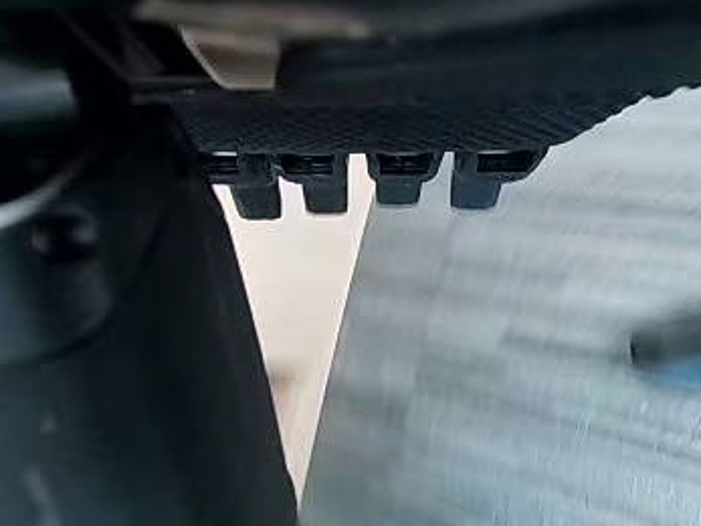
[request] Which is nearer to the camera, would you say: point (679, 37) or point (405, 444)?
(1) point (405, 444) (2) point (679, 37)
[reply] (2)
[request] Can you tell me whether point (449, 106) or point (647, 177) is closer to the camera?
(1) point (449, 106) (2) point (647, 177)
[reply] (1)
[request] How far is point (645, 213) from me, looking through this camera?
(1) 1.318 m (2) 0.623 m (3) 2.787 m (4) 0.295 m
[reply] (2)
[request] What's the depth of point (9, 284) in this frame?
(1) 0.046 m (2) 0.100 m
[reply] (1)
[request] Give me the range from the camera to point (598, 403).
(1) 0.376 m (2) 0.606 m
[reply] (2)
